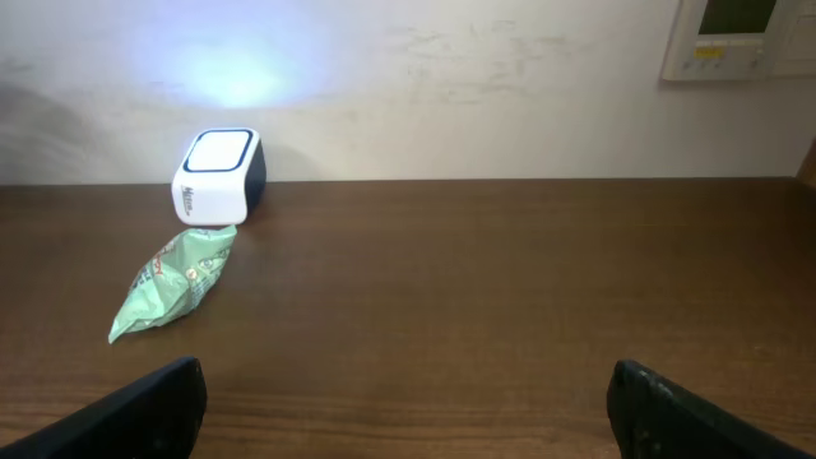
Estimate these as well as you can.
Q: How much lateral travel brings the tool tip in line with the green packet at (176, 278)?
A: left: 7.7 inches
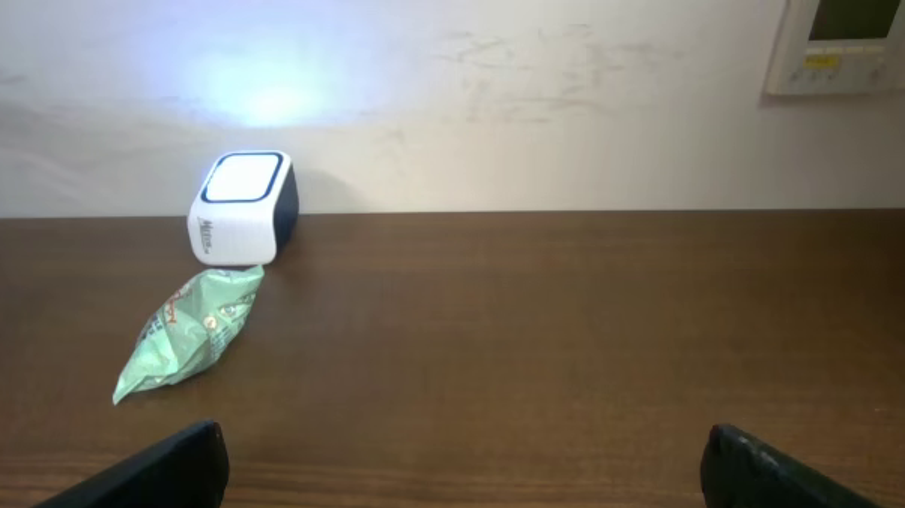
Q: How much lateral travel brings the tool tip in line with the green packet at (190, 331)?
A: left: 7.8 inches
